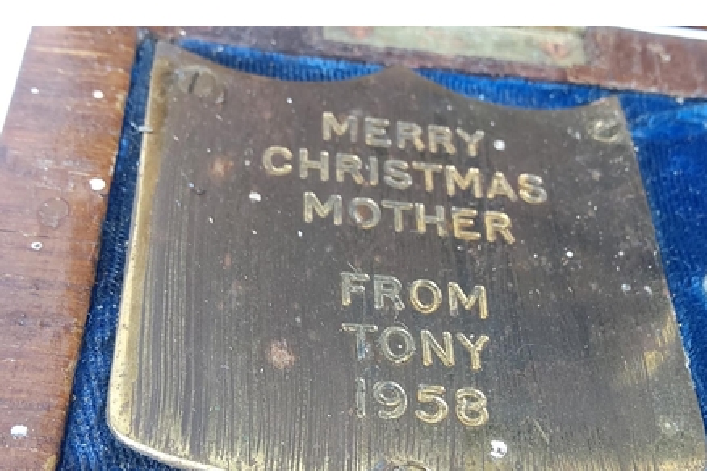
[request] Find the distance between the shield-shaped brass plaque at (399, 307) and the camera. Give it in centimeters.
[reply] 13
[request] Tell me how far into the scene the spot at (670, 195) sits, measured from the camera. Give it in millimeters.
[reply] 145
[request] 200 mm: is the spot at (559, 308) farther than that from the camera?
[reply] No.
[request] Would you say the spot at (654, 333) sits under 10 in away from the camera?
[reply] Yes.
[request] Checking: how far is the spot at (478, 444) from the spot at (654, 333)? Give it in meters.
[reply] 0.02
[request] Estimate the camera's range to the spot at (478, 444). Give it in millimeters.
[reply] 120
